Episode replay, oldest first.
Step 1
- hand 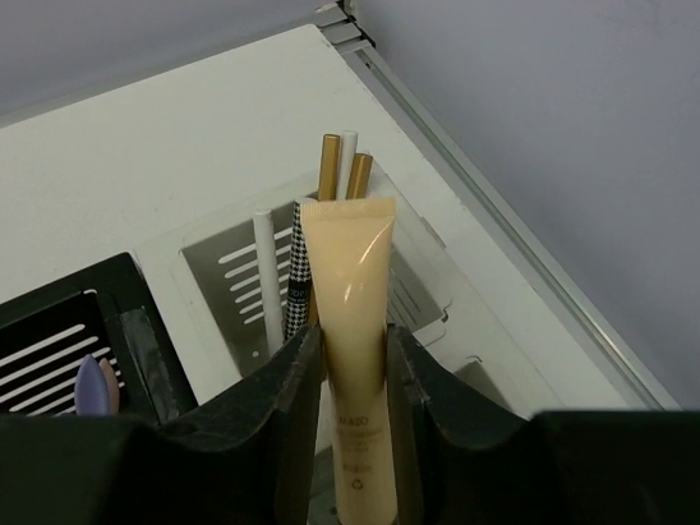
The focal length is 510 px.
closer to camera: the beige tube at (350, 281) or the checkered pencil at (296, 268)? The beige tube
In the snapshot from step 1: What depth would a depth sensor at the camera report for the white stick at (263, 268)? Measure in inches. 8.1 inches
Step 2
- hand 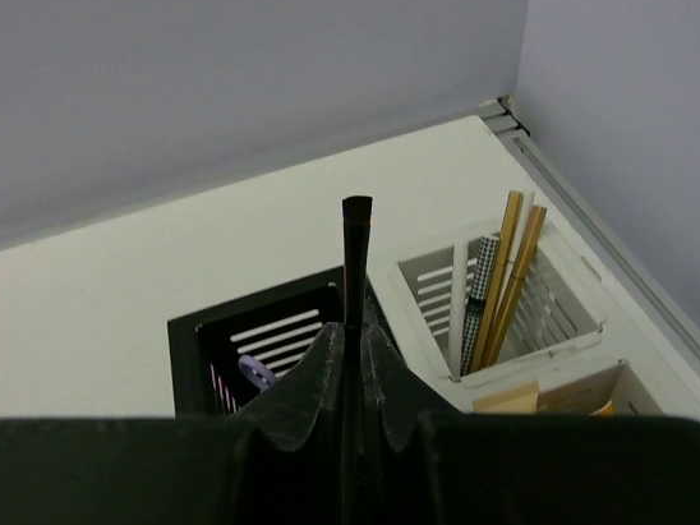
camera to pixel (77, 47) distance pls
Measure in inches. 16.8 inches
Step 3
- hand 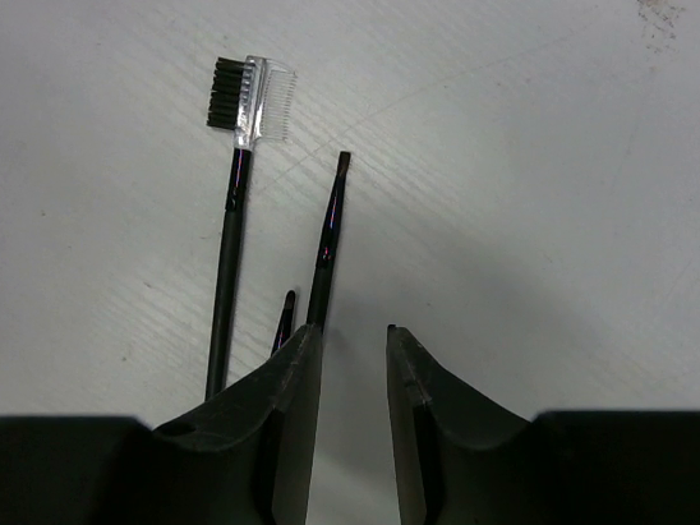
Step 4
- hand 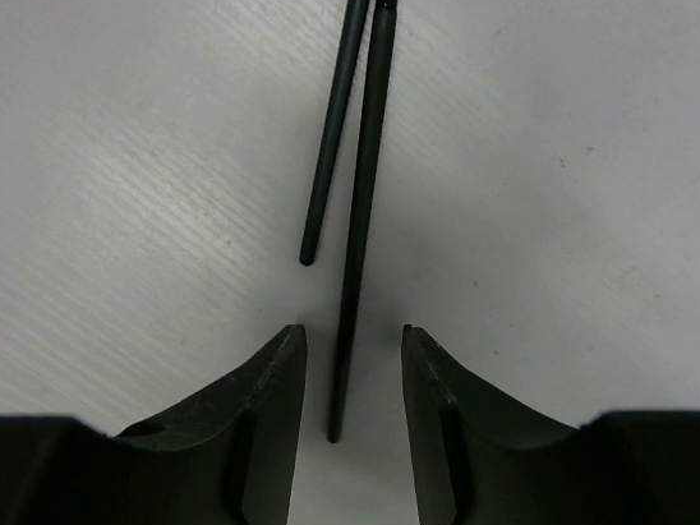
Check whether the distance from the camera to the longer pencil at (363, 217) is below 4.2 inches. No
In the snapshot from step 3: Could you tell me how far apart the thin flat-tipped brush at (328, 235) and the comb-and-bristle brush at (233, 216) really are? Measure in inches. 1.2 inches
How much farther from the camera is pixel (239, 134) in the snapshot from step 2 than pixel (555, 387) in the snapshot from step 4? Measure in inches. 14.8 inches
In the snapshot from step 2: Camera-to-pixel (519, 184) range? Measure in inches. 18.9 inches
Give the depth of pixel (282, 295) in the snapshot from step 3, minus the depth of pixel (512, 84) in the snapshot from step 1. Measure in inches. -7.8 inches
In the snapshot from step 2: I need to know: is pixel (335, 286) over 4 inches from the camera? Yes
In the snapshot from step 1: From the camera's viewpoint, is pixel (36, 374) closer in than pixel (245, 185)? Yes
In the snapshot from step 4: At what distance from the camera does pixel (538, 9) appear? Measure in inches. 5.1 inches
